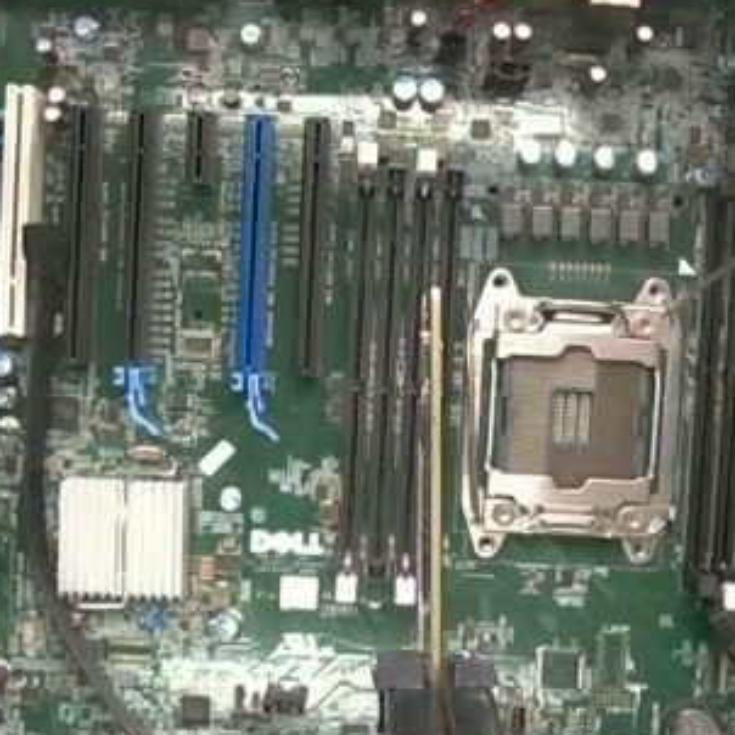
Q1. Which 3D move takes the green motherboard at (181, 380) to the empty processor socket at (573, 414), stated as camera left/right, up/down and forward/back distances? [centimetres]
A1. right by 14.1 cm, then down by 1.2 cm, then back by 0.0 cm

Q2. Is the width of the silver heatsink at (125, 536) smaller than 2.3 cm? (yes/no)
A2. no

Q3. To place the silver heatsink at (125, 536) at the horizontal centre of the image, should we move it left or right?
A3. right

